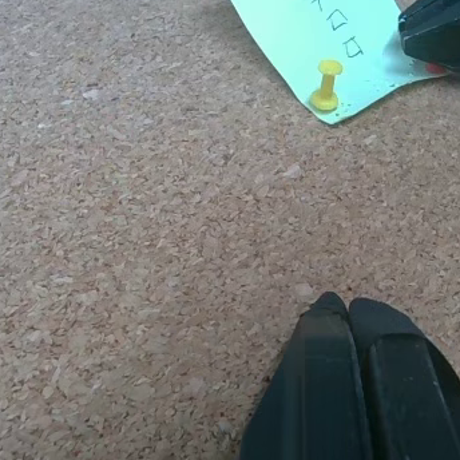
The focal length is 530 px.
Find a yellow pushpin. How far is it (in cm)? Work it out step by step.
Location: (324, 100)
Opposite edges: (323, 110), (329, 61)
Size in pixels = sqrt((329 - 323)^2 + (110 - 61)^2) = 49 px
Real size ≈ 1.3 cm
Depth = focal length * real size / size in pixels = 530 * 1.3 / 49 = 14.1 cm
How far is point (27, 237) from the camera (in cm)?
11.2
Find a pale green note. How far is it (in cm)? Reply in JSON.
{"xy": [312, 4], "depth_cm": 15.7}
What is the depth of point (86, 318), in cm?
10.2
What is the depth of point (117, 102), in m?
0.141
